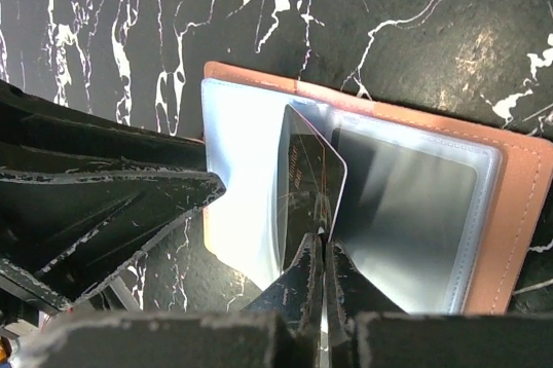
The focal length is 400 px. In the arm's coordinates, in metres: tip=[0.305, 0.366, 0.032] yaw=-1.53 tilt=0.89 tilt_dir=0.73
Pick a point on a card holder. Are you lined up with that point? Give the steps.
Card holder: pixel (528, 158)
Going straight down, the gripper lands at: (350, 238)
Error right in the picture ≈ 0.062 m
Error up in the picture ≈ 0.035 m
Picture right, in the arm's axes = (cos(yaw), sin(yaw)) = (cos(-1.53), sin(-1.53)) = (0.041, -0.999)
Picture up, in the arm's axes = (-sin(yaw), cos(yaw)) = (0.999, 0.041)
Move = error right · picture right + error up · picture up = 0.062 · (0.041, -0.999) + 0.035 · (0.999, 0.041) = (0.038, -0.061) m
Goal = tip + move = (0.305, 0.366) + (0.038, -0.061) = (0.343, 0.305) m
Distance to move = √(0.038² + (-0.061)²) = 0.072 m
Lined up (within 0.02 m)? 0.072 ≥ 0.02, so no
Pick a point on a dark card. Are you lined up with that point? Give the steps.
Dark card: pixel (311, 172)
Going straight down, the gripper lands at: (350, 238)
Error right in the picture ≈ -0.012 m
Error up in the picture ≈ 0.027 m
Picture right, in the arm's axes = (cos(yaw), sin(yaw)) = (cos(-1.53), sin(-1.53)) = (0.041, -0.999)
Picture up, in the arm's axes = (-sin(yaw), cos(yaw)) = (0.999, 0.041)
Move = error right · picture right + error up · picture up = -0.012 · (0.041, -0.999) + 0.027 · (0.999, 0.041) = (0.026, 0.013) m
Goal = tip + move = (0.305, 0.366) + (0.026, 0.013) = (0.331, 0.379) m
Distance to move = √(0.026² + 0.013²) = 0.029 m
Lined up (within 0.02 m)? 0.029 ≥ 0.02, so no
